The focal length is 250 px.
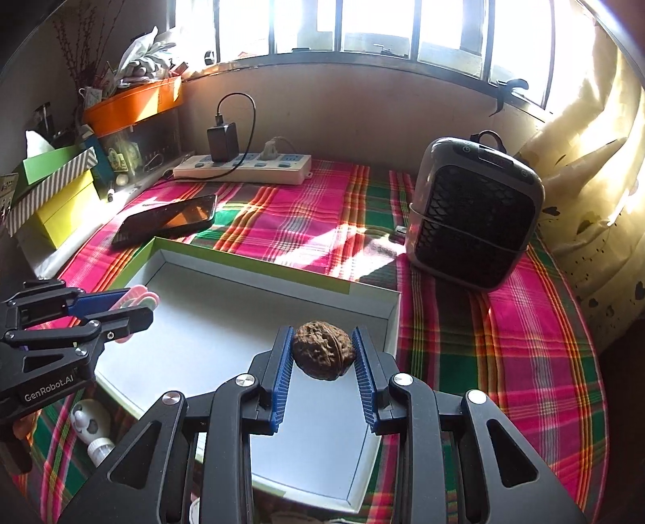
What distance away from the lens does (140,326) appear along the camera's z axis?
0.433 ft

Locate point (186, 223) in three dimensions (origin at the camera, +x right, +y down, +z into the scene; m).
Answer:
(-0.166, -0.057, 0.271)

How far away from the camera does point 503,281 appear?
7.41 inches

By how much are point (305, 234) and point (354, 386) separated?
0.556 feet

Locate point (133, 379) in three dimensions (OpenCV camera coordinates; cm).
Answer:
(-15.1, 8.8, 14.3)

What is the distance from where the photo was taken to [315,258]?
0.245m

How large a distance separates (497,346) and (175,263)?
1.065 feet

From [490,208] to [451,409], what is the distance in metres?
0.164

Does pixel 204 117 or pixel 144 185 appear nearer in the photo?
pixel 144 185

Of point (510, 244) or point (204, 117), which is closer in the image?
point (510, 244)

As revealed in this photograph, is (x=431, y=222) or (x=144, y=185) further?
(x=144, y=185)

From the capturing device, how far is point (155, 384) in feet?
0.473

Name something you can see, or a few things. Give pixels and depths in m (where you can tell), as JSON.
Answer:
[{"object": "small white toy", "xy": [91, 421]}, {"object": "small heater", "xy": [471, 217], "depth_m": 0.172}, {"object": "brown walnut", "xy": [323, 353], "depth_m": 0.096}, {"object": "box", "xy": [250, 262], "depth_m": 0.194}]

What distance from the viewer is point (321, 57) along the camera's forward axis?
333 mm

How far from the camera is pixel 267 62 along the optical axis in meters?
0.361

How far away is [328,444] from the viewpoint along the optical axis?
0.127 metres

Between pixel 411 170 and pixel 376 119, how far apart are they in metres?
0.120

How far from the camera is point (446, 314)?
0.201m
